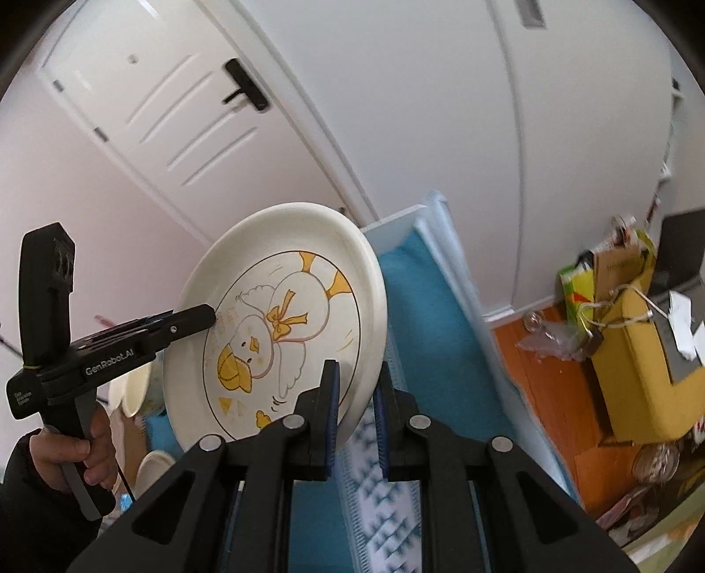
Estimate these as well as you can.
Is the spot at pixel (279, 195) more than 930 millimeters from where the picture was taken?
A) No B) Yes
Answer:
B
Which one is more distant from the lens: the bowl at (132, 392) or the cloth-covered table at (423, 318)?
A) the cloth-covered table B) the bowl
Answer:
B
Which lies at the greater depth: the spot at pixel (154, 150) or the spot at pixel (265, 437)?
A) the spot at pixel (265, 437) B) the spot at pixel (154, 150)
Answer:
B
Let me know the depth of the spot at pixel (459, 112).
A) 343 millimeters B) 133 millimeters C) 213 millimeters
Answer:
A
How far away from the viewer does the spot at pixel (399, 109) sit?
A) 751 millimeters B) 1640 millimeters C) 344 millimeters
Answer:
C
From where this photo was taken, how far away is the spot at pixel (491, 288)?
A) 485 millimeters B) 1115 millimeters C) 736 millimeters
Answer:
C
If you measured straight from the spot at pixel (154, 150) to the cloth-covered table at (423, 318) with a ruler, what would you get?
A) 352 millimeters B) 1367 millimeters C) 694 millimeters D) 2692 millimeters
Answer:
B
